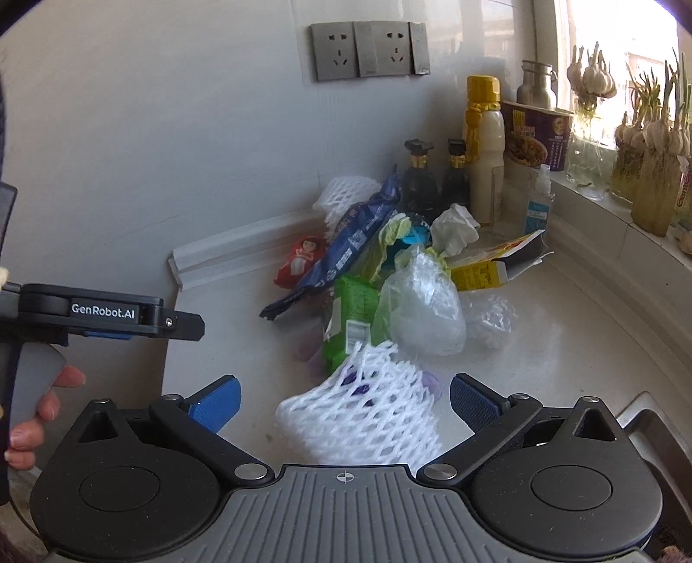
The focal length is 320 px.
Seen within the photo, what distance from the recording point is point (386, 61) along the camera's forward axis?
368mm

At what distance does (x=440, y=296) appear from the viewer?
246 millimetres

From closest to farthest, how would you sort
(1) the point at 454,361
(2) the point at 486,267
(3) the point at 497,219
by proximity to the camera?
(2) the point at 486,267 < (1) the point at 454,361 < (3) the point at 497,219

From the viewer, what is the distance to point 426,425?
20.3 centimetres

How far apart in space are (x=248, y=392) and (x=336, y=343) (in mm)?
108

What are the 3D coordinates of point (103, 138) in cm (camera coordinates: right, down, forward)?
(-33.5, -21.5, 30.3)

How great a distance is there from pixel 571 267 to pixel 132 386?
807 millimetres

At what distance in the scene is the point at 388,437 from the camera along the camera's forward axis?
0.608 ft

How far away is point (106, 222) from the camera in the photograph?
367 mm

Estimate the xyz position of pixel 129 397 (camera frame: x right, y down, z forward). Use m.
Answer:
(-0.468, 0.213, 0.547)

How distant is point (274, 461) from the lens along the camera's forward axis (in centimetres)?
24.3

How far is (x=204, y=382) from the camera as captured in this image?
31.0cm

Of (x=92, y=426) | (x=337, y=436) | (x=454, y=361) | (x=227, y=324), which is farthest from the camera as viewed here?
(x=227, y=324)

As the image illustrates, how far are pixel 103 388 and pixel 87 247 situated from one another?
0.322 m

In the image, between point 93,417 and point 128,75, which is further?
point 128,75

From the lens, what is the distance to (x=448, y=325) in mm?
249

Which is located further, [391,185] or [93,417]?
[391,185]

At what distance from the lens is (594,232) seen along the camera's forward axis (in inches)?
13.52

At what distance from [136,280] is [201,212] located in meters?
0.158

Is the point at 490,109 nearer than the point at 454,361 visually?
No

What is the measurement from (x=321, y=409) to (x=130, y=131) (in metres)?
0.420

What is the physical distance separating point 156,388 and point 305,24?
68.6 cm

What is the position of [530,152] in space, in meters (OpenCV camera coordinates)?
(0.287, -0.231, 0.422)
